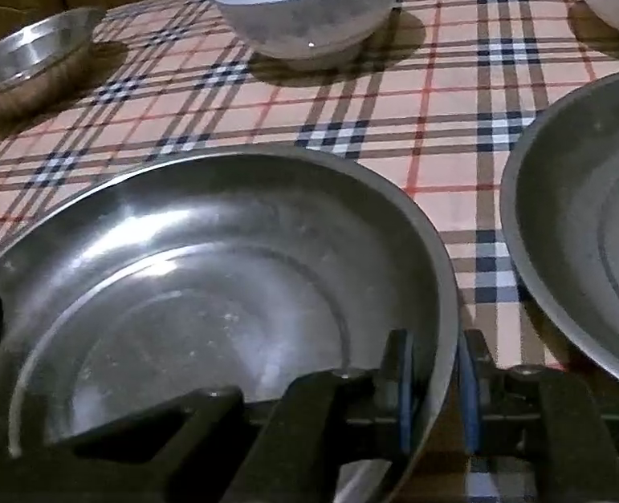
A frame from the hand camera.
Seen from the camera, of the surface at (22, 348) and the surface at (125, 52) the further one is the surface at (125, 52).
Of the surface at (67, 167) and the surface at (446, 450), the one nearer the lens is the surface at (446, 450).
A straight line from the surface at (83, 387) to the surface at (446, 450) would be 0.127 metres long.
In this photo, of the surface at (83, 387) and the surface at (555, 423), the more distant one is the surface at (83, 387).
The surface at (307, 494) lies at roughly 0.064 metres from the camera.
